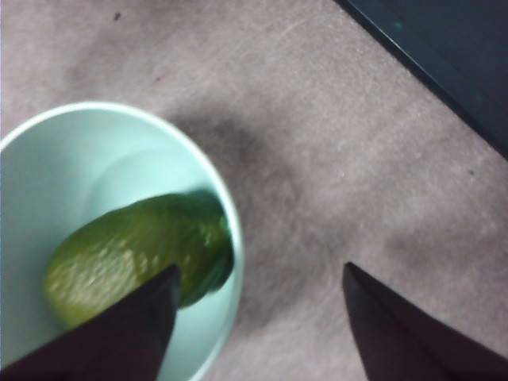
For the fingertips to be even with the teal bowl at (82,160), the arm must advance 6 centimetres.
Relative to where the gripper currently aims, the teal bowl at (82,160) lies 8 centimetres left and 2 centimetres up.
